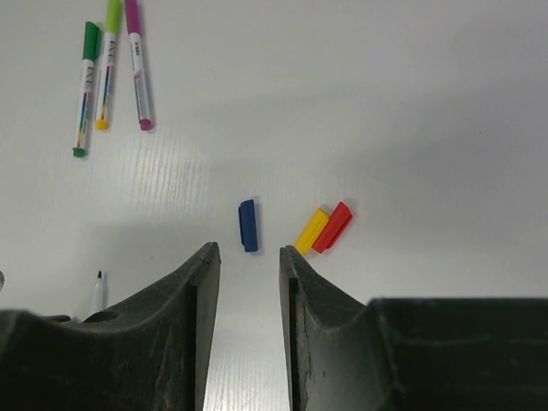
Q1. Would the centre of the photo get closer to the purple cap near 137,61 if the purple cap near 137,61 were nudged slightly leftward? Format: JSON
A1. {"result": "no"}

Q2. Were the lime cap near 112,15 swapped with the blue cap near 248,225, would the lime cap near 112,15 move toward the left side of the frame? Format: JSON
A2. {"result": "no"}

Q3. If you nudge a selection box from the green cap near 91,42 to the red cap near 333,225 on this image using arrow keys, do you press left or right? Format: JSON
A3. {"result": "right"}

Q4. Counting objects from the left edge of the photo, would the yellow cap near 311,230 be counted before the green cap near 91,42? Format: JSON
A4. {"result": "no"}

Q5. With x increasing rightward in the image, would sorting the list [the purple cap near 137,61, the red cap near 333,225] by descending x leave it unchanged? Format: JSON
A5. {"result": "no"}

Q6. When a scanner sweeps this picture from top to bottom, does it reach the yellow cap near 311,230 later than the purple cap near 137,61? Format: JSON
A6. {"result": "yes"}

